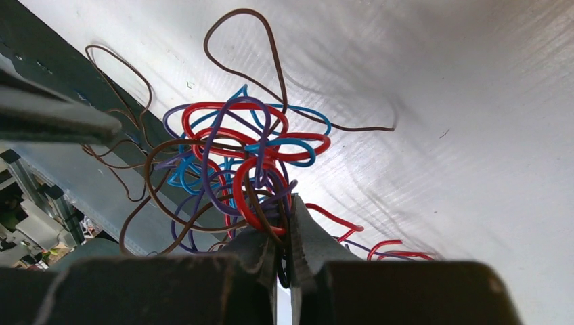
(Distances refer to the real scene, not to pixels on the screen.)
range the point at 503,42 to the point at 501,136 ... 4.4 cm
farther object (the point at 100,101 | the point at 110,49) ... the point at 100,101
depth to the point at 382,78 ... 14.7 cm
